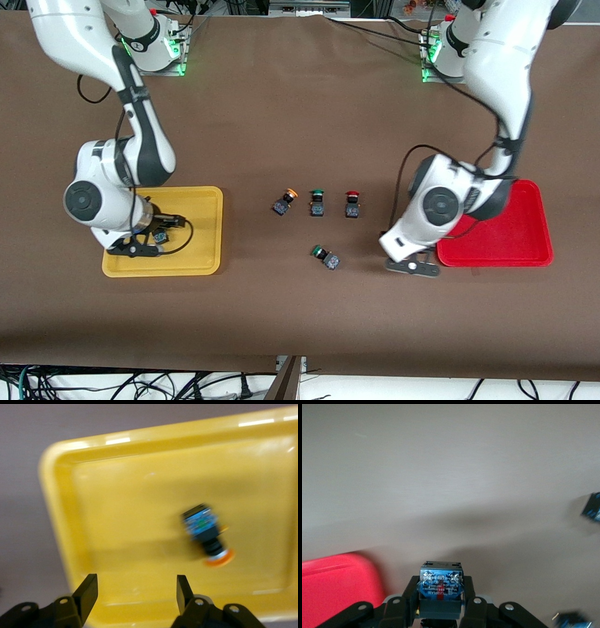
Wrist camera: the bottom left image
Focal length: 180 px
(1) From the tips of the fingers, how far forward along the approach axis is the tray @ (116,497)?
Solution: Approx. 0.081 m.
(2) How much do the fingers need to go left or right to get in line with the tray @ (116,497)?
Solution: That's 0.032 m to the left.
